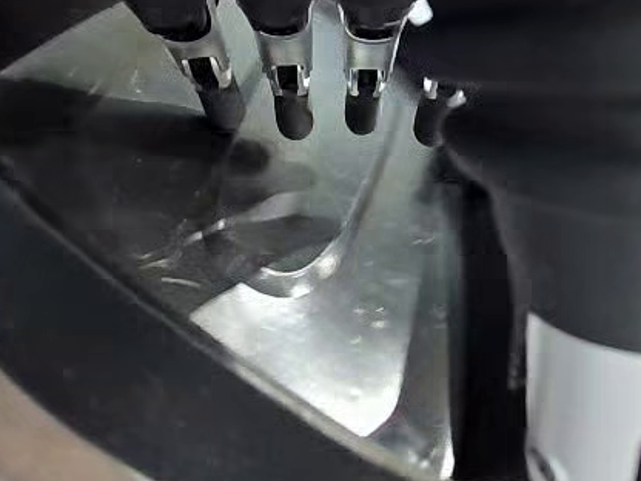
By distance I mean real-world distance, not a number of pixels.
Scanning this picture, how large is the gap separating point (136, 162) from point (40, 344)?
0.072 meters

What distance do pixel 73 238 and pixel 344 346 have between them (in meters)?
0.094

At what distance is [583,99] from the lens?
0.162 feet

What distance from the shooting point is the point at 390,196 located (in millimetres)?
205

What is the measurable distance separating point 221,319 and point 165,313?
0.175 ft

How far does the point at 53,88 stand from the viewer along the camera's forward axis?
0.447ft

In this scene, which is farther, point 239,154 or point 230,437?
point 239,154

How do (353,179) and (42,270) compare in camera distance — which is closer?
(42,270)

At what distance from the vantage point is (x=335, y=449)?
0.274ft

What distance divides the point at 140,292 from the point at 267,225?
0.085 meters

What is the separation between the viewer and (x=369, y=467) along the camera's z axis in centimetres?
8.6

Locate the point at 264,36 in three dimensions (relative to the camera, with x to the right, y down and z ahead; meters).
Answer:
(-0.015, -0.053, 0.124)

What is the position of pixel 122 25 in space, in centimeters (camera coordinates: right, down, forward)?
(-6.7, -7.3, 16.3)

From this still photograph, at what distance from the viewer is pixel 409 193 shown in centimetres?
21.3

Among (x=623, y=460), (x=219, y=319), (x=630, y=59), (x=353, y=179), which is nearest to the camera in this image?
(x=630, y=59)

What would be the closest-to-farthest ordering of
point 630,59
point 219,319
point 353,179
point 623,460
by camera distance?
point 630,59
point 623,460
point 219,319
point 353,179

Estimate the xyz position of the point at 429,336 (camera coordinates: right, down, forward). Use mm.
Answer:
(38, 34, 171)

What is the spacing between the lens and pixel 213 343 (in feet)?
0.258

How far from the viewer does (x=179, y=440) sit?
0.085m

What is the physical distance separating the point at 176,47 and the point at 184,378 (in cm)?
8.3

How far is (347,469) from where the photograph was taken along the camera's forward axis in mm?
86

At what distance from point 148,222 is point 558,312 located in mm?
107

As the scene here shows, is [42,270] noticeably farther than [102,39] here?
No
